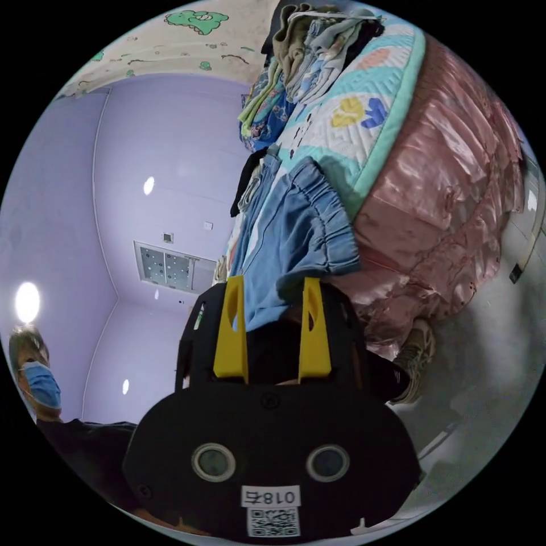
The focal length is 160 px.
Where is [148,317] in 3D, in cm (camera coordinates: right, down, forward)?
(-265.1, 79.5, 268.5)

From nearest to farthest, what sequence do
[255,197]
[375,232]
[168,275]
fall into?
1. [375,232]
2. [255,197]
3. [168,275]

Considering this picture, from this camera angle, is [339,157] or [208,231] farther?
[208,231]

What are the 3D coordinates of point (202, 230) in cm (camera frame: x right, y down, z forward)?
(-92.8, -61.1, 186.8)

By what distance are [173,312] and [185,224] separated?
7.107 feet

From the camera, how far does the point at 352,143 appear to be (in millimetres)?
124

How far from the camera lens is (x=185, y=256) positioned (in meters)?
2.11

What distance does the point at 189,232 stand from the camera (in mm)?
1863

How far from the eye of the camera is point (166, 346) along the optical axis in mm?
2479

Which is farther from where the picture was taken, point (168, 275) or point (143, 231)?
point (168, 275)

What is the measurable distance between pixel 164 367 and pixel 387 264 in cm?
329.7

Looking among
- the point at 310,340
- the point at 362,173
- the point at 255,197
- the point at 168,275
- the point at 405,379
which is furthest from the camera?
the point at 168,275

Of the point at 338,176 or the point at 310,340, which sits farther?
the point at 338,176

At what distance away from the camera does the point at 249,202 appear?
0.61m

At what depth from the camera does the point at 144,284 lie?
7.866 feet

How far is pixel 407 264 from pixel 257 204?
0.46 m

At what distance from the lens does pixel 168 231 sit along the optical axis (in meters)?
1.79

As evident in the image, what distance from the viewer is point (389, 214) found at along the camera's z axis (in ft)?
0.48

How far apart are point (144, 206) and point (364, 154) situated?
2325mm

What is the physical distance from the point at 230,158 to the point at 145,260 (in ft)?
6.57

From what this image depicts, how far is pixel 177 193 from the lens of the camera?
1482 mm

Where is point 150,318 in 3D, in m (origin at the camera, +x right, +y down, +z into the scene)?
(-2.588, 0.814, 2.688)

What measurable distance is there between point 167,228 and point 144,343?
2203 millimetres
